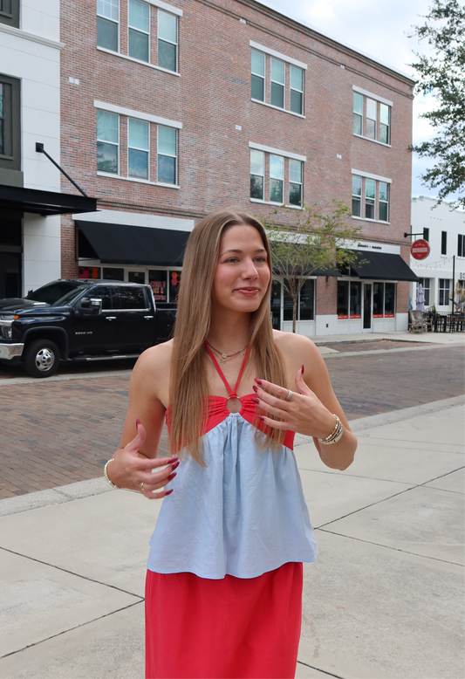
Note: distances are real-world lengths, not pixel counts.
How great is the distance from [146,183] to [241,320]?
19472 mm

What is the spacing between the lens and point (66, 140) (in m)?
18.5

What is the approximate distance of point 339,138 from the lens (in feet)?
93.4

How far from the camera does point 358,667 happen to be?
291 centimetres

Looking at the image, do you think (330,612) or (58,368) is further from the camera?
(58,368)

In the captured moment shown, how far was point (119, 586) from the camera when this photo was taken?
3.72 metres

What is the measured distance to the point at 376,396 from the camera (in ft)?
37.4

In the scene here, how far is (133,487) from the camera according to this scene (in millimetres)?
1891

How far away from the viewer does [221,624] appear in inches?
71.6

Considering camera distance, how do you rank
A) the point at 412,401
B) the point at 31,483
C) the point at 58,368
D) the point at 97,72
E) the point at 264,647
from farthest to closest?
the point at 97,72 → the point at 58,368 → the point at 412,401 → the point at 31,483 → the point at 264,647

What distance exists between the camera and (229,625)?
1.82 metres

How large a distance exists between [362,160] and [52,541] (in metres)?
28.1

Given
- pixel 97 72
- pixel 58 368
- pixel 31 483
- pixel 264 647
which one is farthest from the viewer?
pixel 97 72

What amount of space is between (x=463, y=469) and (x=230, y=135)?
63.1ft

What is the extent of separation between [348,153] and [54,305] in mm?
19407

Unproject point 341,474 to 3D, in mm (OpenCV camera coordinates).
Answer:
(1052, 1301, 6266)

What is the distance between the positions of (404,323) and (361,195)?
7.01 metres

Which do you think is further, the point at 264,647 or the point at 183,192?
the point at 183,192

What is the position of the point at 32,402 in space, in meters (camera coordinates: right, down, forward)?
(-3.10, 0.98, 10.08)

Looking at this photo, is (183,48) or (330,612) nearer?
(330,612)

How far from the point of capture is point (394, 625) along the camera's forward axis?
10.7 feet

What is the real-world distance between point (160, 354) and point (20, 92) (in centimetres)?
1771

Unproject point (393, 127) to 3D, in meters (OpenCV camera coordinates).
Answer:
(7.93, -10.39, 31.91)
